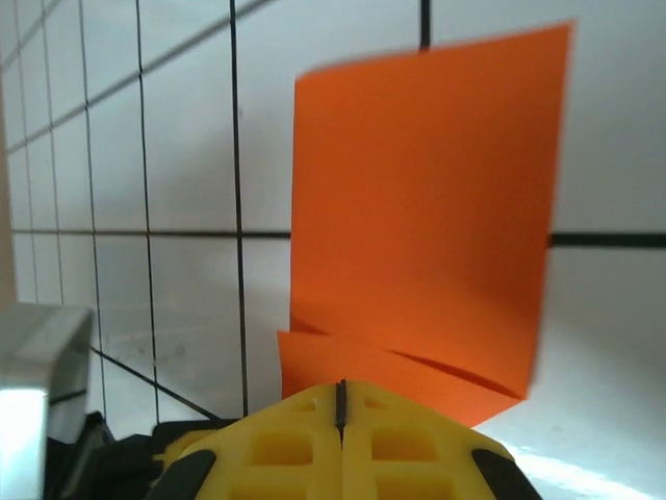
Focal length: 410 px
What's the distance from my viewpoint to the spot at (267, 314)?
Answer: The camera is 18.6 centimeters from the spot at (267, 314).
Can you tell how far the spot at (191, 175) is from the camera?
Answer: 22.2 centimeters.
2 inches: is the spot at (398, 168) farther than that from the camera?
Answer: Yes
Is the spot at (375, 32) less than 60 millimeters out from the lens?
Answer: No
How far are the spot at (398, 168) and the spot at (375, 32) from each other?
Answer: I'd say 4.7 centimeters.
